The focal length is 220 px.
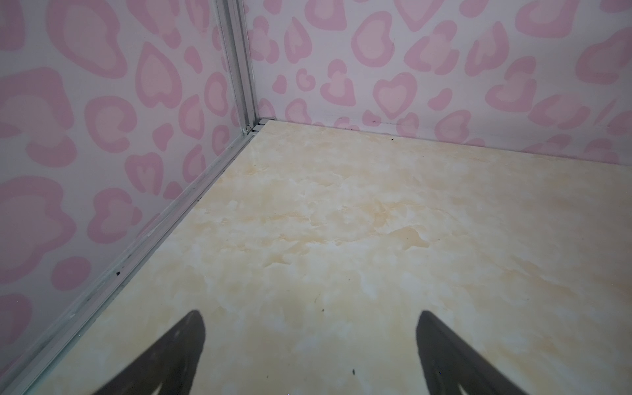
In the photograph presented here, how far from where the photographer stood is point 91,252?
25.4cm

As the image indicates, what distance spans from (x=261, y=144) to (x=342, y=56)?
0.662ft

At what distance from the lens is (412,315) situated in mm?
191

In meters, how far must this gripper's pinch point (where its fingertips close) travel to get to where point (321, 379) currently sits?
0.10

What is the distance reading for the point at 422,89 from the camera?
0.38 metres

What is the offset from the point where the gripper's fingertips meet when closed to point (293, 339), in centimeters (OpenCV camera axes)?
(-1.1, 5.7, 8.5)

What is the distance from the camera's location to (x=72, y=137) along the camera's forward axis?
0.22 m

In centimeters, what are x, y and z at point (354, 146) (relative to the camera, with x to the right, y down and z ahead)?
(8.1, -8.3, 38.2)

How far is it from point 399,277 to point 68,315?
0.35 metres

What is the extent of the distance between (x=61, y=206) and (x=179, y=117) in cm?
17.9

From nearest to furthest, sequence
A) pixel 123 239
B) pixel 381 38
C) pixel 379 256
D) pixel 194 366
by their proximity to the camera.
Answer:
pixel 194 366, pixel 379 256, pixel 123 239, pixel 381 38

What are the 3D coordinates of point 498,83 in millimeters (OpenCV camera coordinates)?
(303, -169, 350)

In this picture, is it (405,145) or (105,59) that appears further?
(405,145)

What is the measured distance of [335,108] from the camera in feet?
1.46

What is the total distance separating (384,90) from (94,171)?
0.44 m

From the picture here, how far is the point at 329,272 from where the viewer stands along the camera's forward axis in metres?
0.22

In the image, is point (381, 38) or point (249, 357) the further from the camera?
point (381, 38)

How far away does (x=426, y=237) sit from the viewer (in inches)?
9.77

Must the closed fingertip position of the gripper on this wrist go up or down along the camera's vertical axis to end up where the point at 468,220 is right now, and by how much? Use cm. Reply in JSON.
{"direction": "up", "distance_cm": 2.5}

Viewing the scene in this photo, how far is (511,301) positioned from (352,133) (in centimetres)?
31.0

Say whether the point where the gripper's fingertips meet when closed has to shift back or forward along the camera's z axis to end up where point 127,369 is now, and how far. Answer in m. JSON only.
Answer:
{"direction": "back", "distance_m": 0.029}

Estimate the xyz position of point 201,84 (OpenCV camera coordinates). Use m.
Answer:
(-0.176, -0.177, 0.369)

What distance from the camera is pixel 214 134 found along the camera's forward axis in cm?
41.9

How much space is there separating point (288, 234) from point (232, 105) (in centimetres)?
32.6

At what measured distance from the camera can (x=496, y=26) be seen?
0.31 meters

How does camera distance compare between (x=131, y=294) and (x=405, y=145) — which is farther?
(x=405, y=145)

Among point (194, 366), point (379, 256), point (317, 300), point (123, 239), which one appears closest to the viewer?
point (194, 366)
